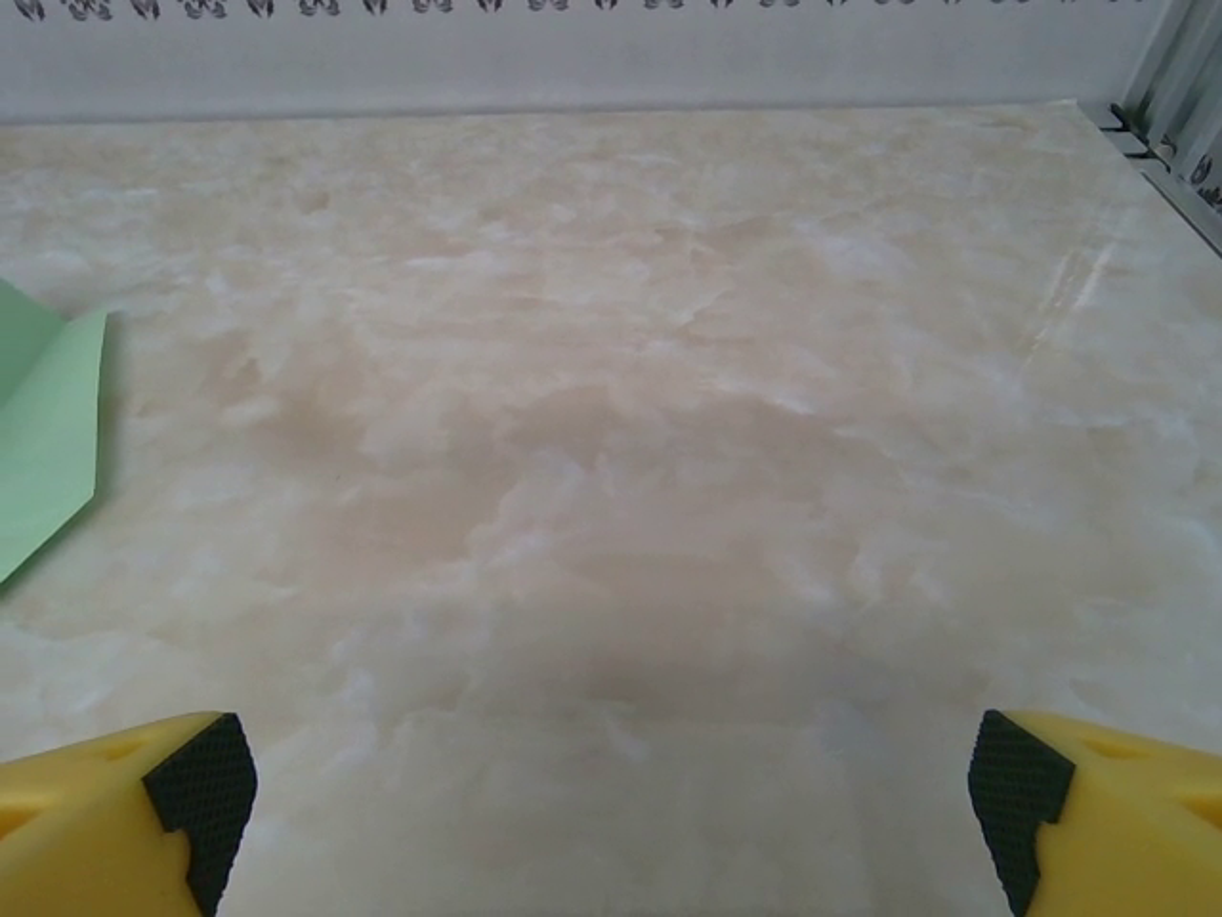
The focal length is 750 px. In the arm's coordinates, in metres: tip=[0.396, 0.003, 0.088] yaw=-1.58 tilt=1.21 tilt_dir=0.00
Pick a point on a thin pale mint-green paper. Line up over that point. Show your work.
Thin pale mint-green paper: pixel (48, 354)
Spot straight below the gripper: (627, 907)
Offset right in the picture ≈ -0.203 m
Offset up in the picture ≈ 0.172 m
Picture right, in the arm's axes = (cos(yaw), sin(yaw)) = (cos(-1.58), sin(-1.58)) = (-0.009, -1.000)
Picture up, in the arm's axes = (-sin(yaw), cos(yaw)) = (1.000, -0.009)
Move = offset right × picture right + offset up × picture up = -0.203 × (-0.009, -1.000) + 0.172 × (1.000, -0.009) = (0.174, 0.201) m
New position = tip + move = (0.396, 0.003) + (0.174, 0.201) = (0.570, 0.204) m
Length of the move = √(0.174² + 0.201²) = 0.266 m
Lined up before the move (within 0.02 m)? 0.266 ≥ 0.02, so no
